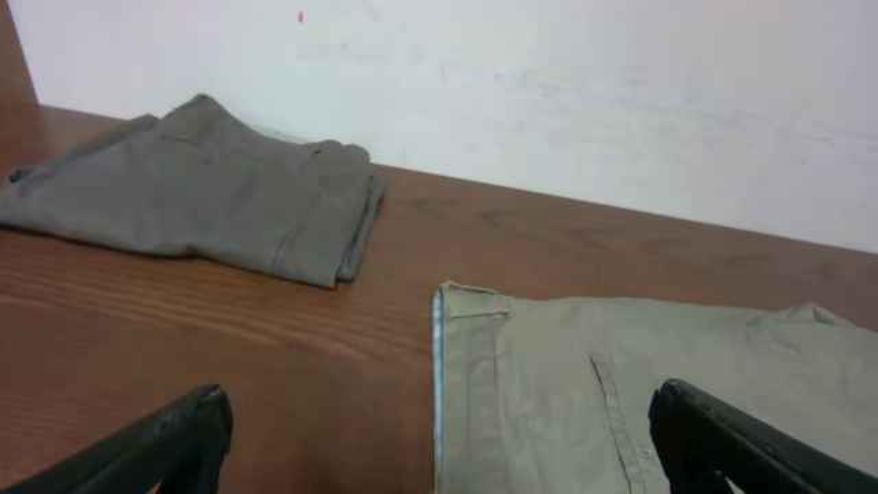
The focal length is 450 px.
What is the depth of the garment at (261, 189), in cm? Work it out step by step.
Physical size ≈ 30.7 cm
Endpoints: (67, 154), (376, 211)
Size in the image = √((376 − 67)² + (211 − 154)²) = 314 px
Depth = focal length × physical size / size in the image = 450 × 30.7 / 314 = 44.0 cm
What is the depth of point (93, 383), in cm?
26.8
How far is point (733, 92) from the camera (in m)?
0.531
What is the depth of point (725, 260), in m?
0.544
